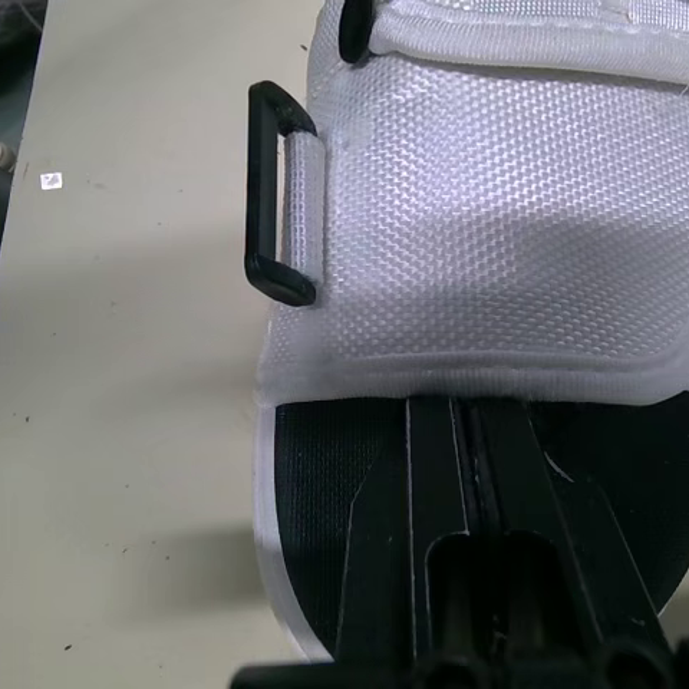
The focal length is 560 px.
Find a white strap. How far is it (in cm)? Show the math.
Location: (305, 151)
Edges: (302, 271), (304, 132)
Apparent span = √((304 - 302)² + (271 - 132)²) = 139 px
Actual span ≈ 2.3 cm
Distance from the camera = focal length · actual span / apparent span = 560 · 2.3 / 139 = 9.3 cm
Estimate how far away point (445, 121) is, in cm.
9.2
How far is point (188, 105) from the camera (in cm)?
14.5
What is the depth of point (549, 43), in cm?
9.4
